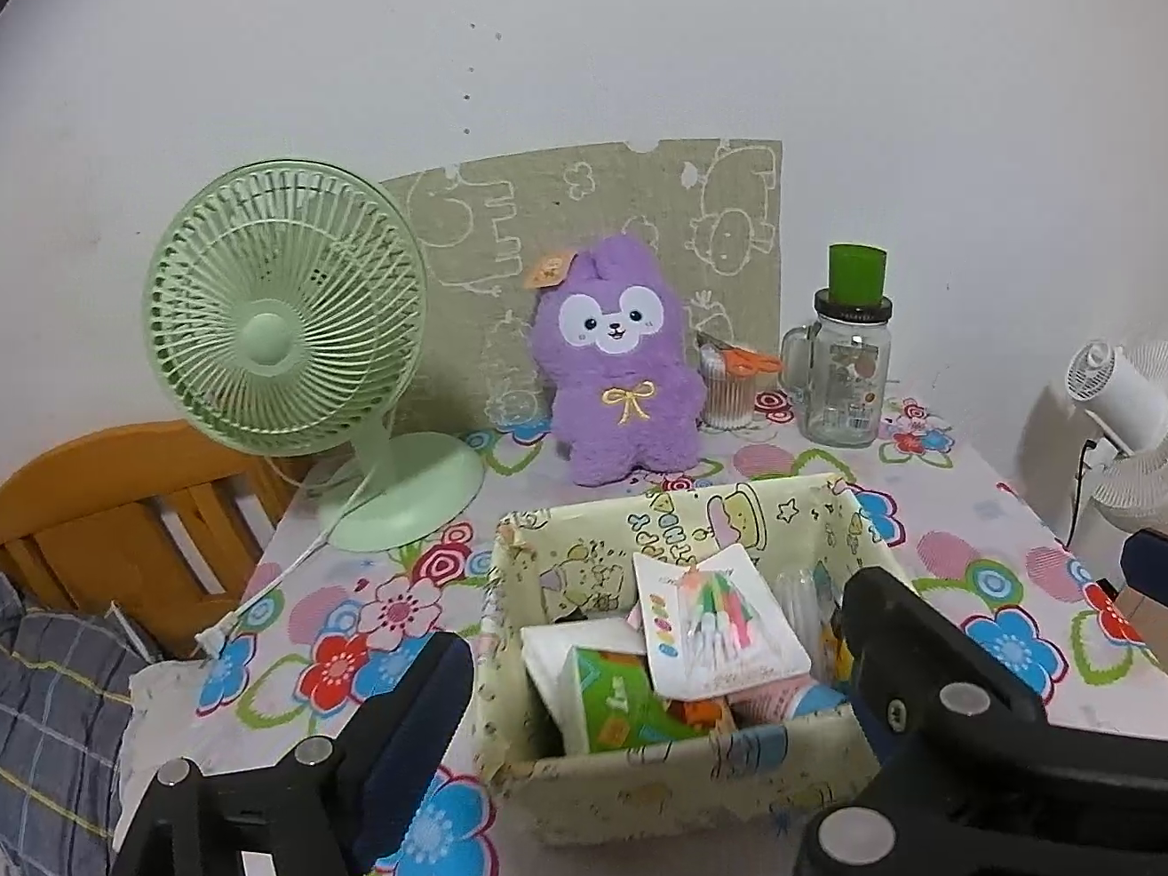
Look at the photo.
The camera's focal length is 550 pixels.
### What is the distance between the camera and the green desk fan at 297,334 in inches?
About 10.9 in

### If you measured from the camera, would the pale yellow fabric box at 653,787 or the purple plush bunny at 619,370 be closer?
The pale yellow fabric box

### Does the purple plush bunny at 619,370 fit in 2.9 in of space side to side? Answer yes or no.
No

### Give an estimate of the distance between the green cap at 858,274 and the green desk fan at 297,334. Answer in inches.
About 17.1 in

